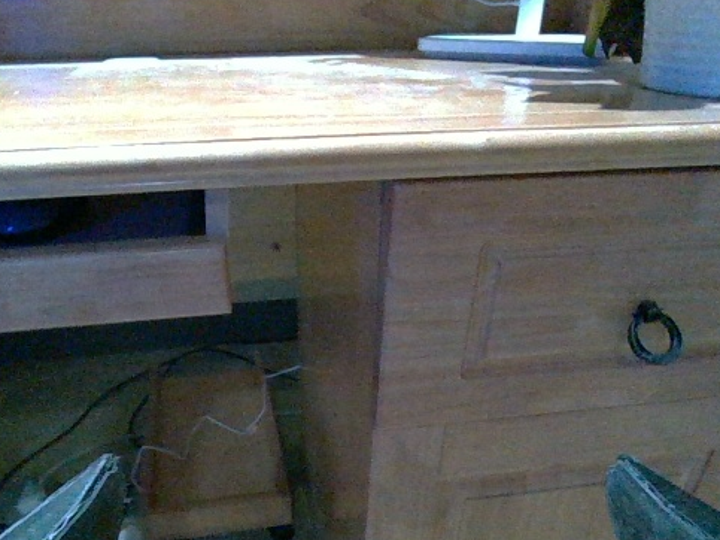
Question: Distance from the end of the fingers to the mouse at (30, 221), please.
Options: 30.4 cm | 16.5 cm | 56.1 cm
Answer: 30.4 cm

Question: What's the distance between the gripper's fingertips and the pull-out tray at (30, 287)?
Options: 46.2 cm | 29.5 cm
Answer: 29.5 cm

